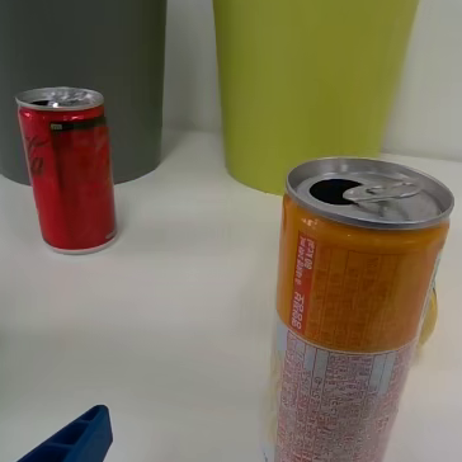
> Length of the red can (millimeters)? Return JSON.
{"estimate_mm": 111}
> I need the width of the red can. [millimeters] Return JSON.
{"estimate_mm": 53}
